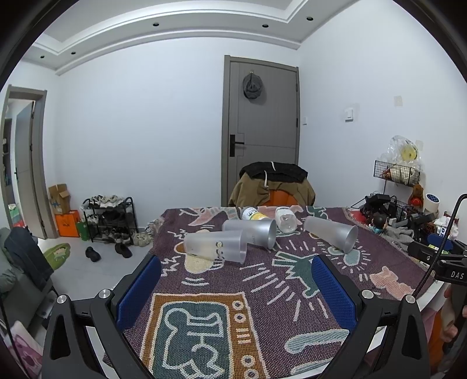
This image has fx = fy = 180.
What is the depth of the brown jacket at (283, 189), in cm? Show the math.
Real size ≈ 58.2 cm
Endpoints: (233, 189), (313, 189)
Apparent size = 313 - 233 = 80 px
Depth = focal length × real size / apparent size = 180 × 58.2 / 80 = 130.9 cm
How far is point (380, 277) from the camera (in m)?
0.312
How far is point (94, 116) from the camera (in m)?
1.391
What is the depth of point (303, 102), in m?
1.684
